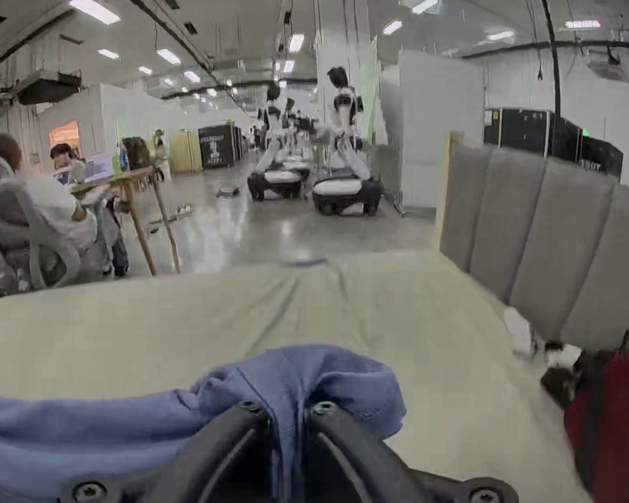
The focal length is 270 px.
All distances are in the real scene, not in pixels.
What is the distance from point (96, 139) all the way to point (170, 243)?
506.4 centimetres

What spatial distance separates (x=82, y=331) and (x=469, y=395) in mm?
798

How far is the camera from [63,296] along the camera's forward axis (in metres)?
0.57

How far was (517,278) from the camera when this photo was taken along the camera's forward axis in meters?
0.48

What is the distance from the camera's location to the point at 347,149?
8.327 feet

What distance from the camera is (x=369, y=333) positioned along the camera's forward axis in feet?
1.55

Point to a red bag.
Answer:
[621,433]

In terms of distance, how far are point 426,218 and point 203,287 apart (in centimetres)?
261.9

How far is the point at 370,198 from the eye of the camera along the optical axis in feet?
8.46

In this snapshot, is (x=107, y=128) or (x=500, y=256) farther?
(x=107, y=128)

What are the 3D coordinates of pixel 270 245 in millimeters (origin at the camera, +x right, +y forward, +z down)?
(-363, 2162, -48)

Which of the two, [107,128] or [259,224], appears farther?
[107,128]

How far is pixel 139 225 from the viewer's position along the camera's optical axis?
1476mm

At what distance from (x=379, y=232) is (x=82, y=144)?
6.85 meters

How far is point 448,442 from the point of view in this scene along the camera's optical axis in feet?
0.86

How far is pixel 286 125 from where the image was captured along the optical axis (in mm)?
3051

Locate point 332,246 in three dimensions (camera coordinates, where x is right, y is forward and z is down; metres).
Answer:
(0.142, 2.120, -0.038)

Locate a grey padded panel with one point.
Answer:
(573, 254)

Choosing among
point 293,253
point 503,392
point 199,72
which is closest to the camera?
point 503,392
